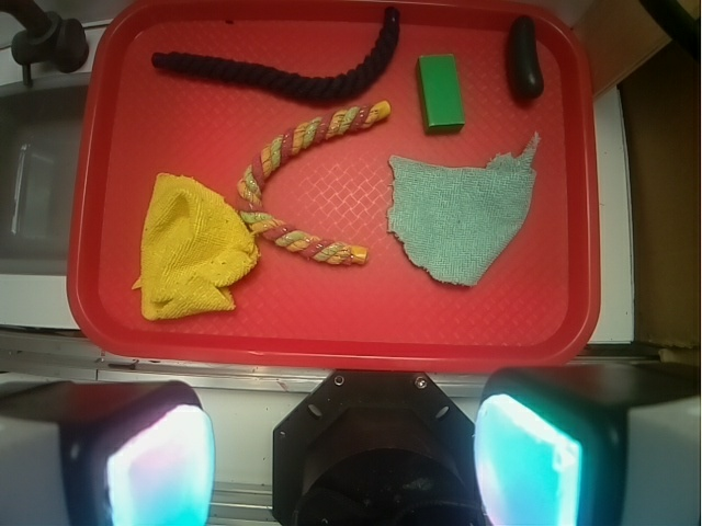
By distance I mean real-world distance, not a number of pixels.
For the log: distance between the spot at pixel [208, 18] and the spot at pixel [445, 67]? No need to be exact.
approximately 8 inches
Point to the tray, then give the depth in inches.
[329, 329], 11 inches
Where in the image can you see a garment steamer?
no garment steamer in view
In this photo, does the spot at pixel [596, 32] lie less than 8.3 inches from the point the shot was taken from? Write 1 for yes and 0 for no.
0
